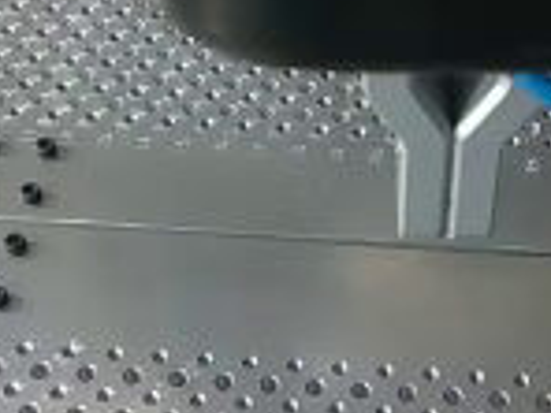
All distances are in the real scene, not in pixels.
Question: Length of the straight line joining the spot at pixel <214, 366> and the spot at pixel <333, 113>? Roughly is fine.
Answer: 160 mm.

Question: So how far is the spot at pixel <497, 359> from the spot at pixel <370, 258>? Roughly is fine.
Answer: 77 mm.

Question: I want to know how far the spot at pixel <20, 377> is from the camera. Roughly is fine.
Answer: 505 mm.

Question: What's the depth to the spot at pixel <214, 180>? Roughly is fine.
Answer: 569 mm.

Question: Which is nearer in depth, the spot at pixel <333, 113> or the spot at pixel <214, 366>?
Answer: The spot at pixel <214, 366>.

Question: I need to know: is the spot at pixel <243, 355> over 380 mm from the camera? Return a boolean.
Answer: True

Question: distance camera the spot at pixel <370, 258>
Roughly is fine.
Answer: 536 mm.

